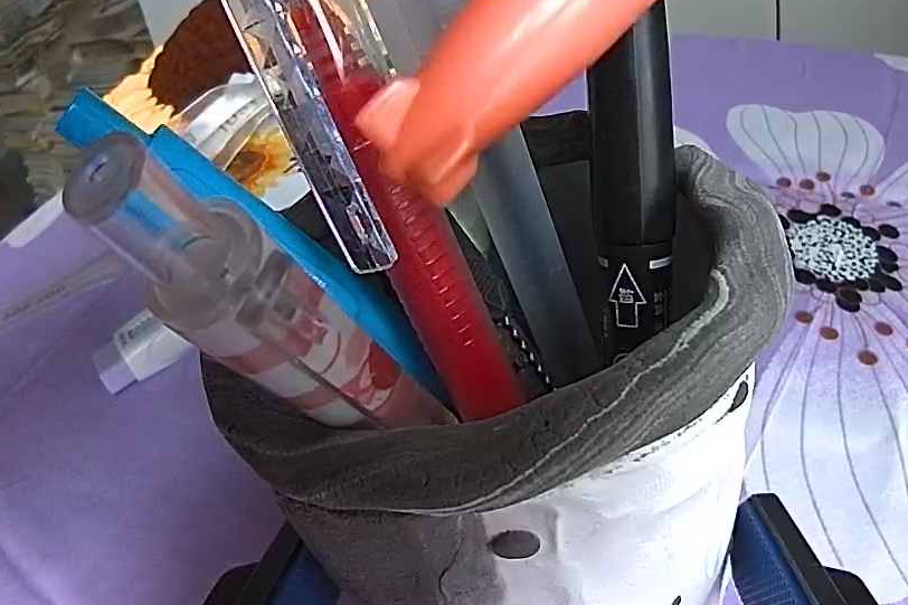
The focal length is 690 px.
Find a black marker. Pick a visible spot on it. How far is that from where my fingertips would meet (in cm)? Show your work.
Where the fingertips would meet: at (546, 513), depth ≈ 12.9 cm
Black marker: at (631, 81), depth ≈ 7.9 cm
Forward = object depth − fingertip depth = 7.9 − 12.9 = -5.0 cm
Right of the fingertips ≈ 1.0 cm
Down from the fingertips ≈ -6.6 cm
Total distance = √(forward² + right² + down²) = √((-5.0)² + 1.0² + (-6.6)²) = 8.3 cm
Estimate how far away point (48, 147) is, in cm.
122.1
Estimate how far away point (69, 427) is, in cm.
20.9
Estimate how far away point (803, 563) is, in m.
0.091
